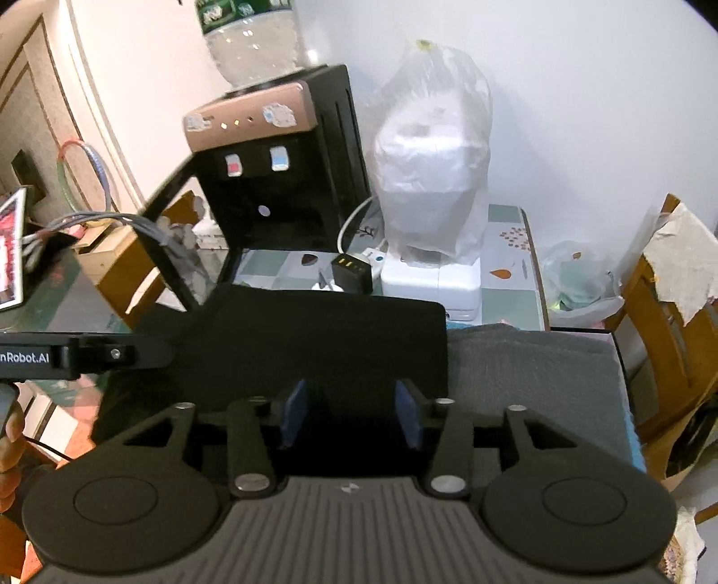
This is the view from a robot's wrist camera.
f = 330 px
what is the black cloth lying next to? the black cloth is next to a grey cloth.
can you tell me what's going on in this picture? a black robot gripper is facing dark folded cloths on a table, with a black water dispenser and a white thing wrapped in a plastic bag behind them against a pale wall.
Depth estimate for the plastic-wrapped white appliance near (430, 170), please. Give it in centimeters. Leave out the unit. 35.9
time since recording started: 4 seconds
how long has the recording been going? 4 seconds
Which has more distance from the camera: the grey folded garment near (530, 382) or point (242, 31)? point (242, 31)
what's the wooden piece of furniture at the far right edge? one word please chair
If I drew a straight line from the grey folded garment near (530, 382) to the plastic-wrapped white appliance near (430, 170), how long would it be in centimeters? Leave out the unit. 26.6
